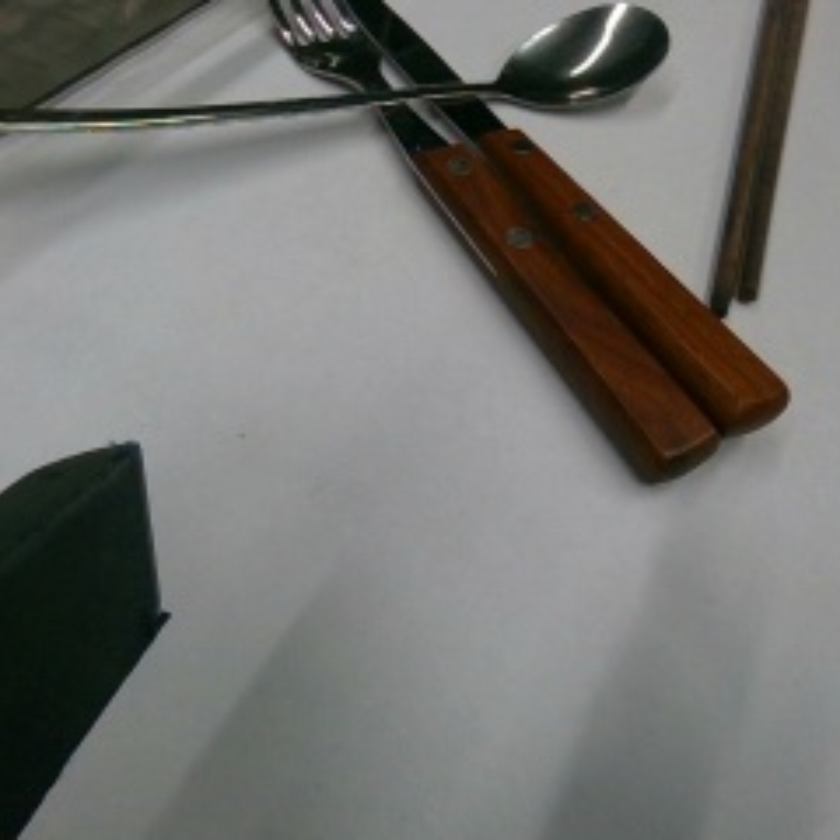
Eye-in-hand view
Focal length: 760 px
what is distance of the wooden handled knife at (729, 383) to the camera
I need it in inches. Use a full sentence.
Relative to the camera, the wooden handled knife at (729, 383) sits at a depth of 5.6 inches.
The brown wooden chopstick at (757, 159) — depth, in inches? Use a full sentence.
Looking through the camera, the brown wooden chopstick at (757, 159) is about 8.2 inches away.
